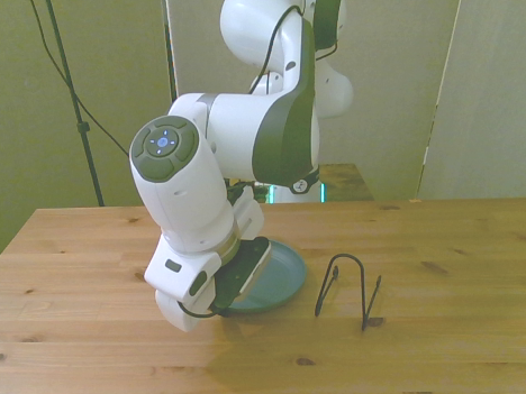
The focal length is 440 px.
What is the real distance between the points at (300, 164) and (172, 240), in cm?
16.4
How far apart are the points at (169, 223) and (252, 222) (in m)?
0.185
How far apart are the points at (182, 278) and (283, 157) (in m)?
0.178
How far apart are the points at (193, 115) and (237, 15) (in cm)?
22.1
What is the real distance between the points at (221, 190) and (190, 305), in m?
0.168
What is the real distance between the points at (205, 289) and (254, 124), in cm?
22.5
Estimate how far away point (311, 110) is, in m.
0.467
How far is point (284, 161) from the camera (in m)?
0.452
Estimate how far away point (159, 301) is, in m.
0.540
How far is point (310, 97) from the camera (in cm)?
48.3
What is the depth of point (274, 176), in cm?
46.7
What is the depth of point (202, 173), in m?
0.419
